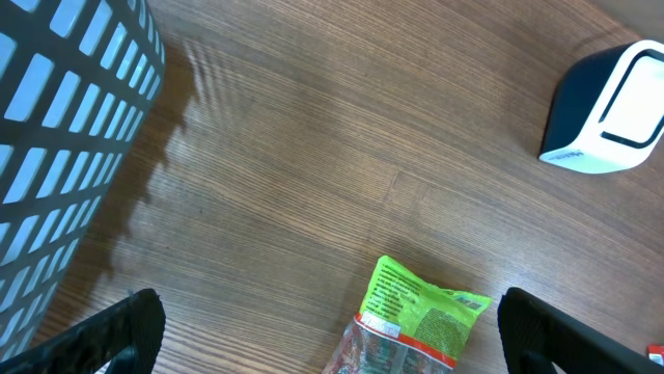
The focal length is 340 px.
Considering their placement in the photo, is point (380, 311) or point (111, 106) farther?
point (380, 311)

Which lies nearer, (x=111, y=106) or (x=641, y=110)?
(x=111, y=106)

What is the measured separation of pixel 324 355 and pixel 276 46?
0.312m

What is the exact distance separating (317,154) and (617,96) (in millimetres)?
287

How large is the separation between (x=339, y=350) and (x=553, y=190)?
0.304m

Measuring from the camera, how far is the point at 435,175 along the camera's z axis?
36.1 cm

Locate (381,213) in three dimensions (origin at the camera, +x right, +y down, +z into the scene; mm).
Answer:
(50, 26, 350)

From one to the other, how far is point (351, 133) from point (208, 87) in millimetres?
142

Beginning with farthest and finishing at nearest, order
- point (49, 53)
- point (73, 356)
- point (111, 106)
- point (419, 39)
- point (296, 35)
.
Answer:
point (419, 39) → point (296, 35) → point (111, 106) → point (49, 53) → point (73, 356)

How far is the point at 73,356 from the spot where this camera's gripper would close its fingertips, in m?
0.058

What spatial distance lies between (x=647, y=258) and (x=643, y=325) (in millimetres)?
87

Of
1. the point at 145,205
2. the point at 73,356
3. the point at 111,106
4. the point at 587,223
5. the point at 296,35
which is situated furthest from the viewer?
the point at 587,223

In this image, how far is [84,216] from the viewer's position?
267 millimetres

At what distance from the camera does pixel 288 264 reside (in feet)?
1.091

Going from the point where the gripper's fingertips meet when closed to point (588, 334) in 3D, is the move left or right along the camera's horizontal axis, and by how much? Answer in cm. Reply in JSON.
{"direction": "right", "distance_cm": 5.2}

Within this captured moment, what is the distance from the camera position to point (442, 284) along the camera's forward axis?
36.8 cm

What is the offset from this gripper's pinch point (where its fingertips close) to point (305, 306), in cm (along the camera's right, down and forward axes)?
(-2.7, 8.5, 24.2)

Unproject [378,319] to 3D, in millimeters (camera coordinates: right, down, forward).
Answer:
(44, 128, 329)

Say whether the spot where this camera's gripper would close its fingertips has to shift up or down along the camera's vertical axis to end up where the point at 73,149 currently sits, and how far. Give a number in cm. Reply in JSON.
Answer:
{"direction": "up", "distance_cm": 5.6}

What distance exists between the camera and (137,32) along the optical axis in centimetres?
20.2

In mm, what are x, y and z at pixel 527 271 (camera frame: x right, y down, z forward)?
(227, 97, 390)

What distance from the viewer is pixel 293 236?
0.332 meters

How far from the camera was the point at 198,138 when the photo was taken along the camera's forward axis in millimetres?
311

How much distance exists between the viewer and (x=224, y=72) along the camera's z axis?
31.3 cm

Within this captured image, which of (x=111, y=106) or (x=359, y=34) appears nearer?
(x=111, y=106)

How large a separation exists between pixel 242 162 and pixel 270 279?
0.384 ft

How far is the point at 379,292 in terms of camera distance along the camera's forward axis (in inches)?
13.05
